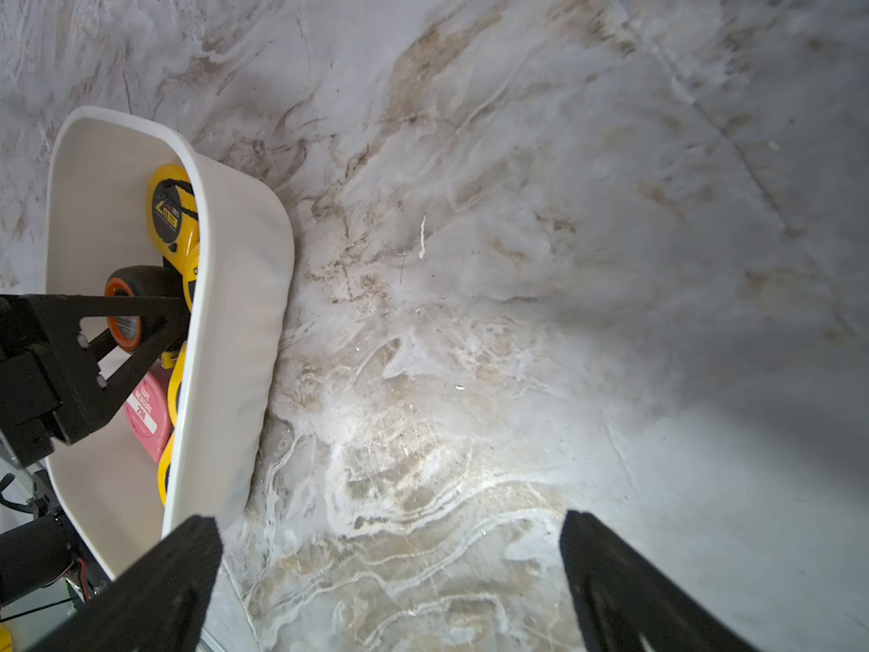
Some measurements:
Input: The storage box at x=240, y=315: does the gripper go up or down in its camera picture to point straight at it?
a) up b) down
Output: a
Input: How far past the fingertips, in the pointing direction, is the storage box at x=240, y=315?
a) 175 millimeters b) 98 millimeters
Output: b
Input: Which side of the fingers is the storage box at x=240, y=315 on, and how far over?
a) right: 75 millimeters b) left: 75 millimeters
Output: b
